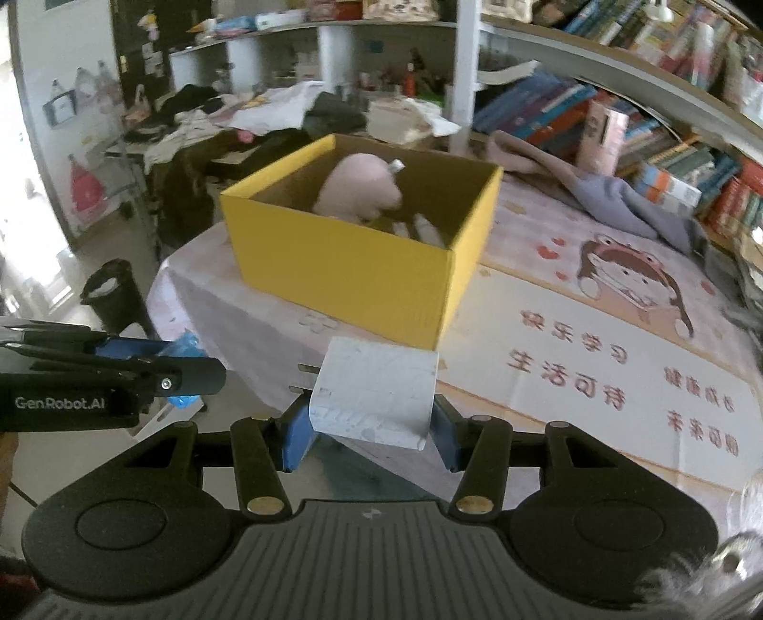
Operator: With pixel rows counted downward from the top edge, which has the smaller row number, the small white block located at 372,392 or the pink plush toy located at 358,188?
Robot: The pink plush toy.
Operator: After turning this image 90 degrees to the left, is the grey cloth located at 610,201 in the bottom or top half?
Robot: Top.
